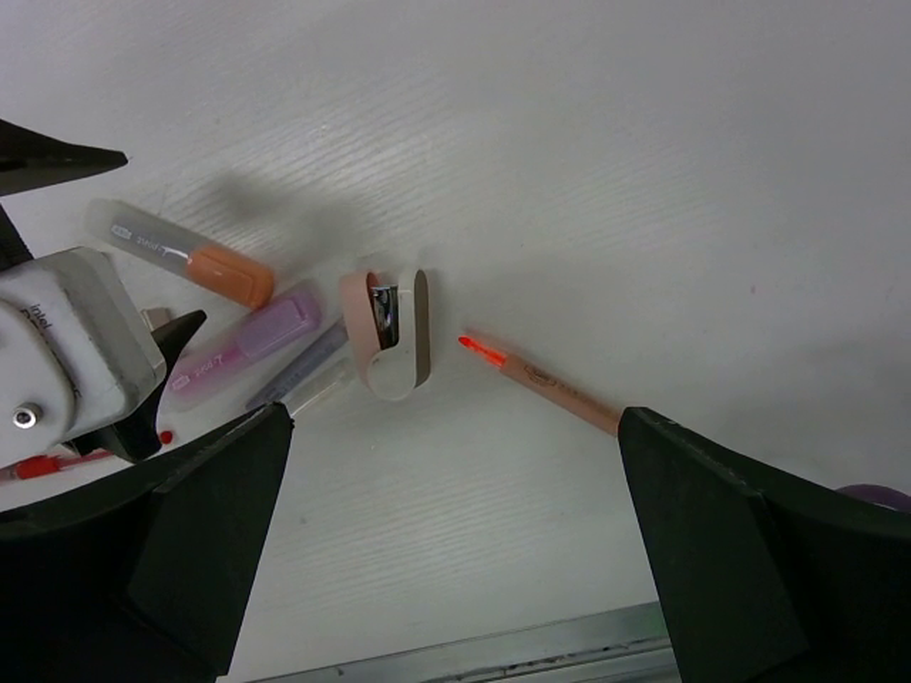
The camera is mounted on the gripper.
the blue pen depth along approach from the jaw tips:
0.11 metres
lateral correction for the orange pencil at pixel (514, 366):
0.03 metres right
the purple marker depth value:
0.30 metres
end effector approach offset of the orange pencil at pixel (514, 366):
0.09 metres
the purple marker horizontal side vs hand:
left
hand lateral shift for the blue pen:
0.08 metres left
